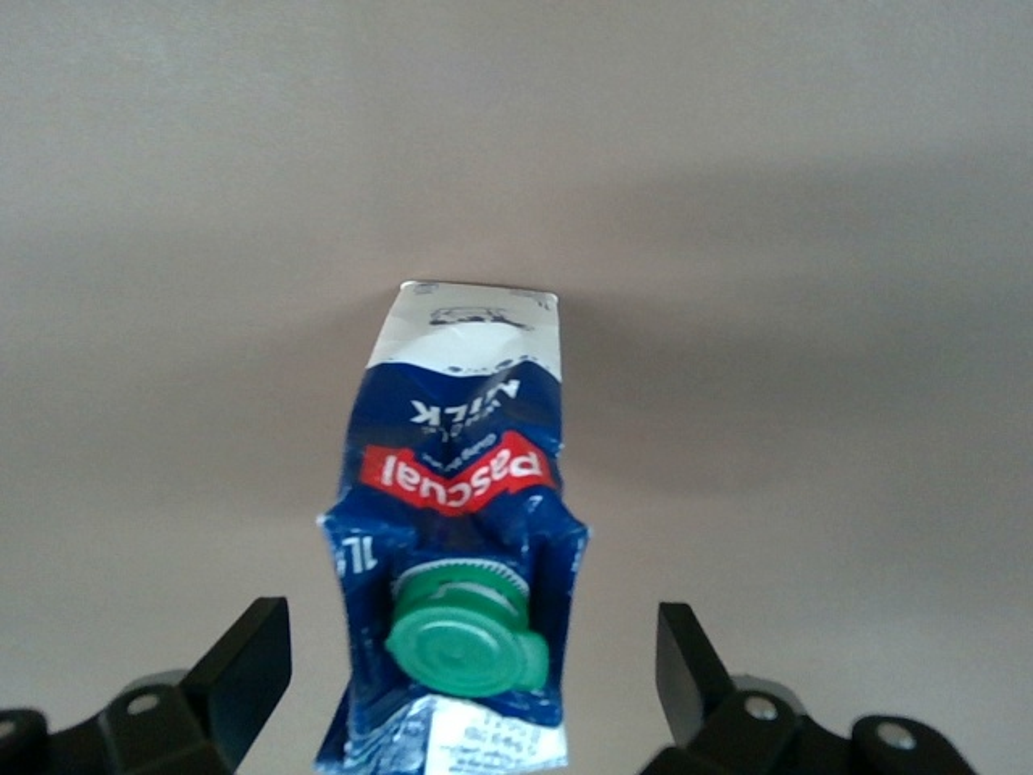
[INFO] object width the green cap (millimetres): 29
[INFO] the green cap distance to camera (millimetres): 130
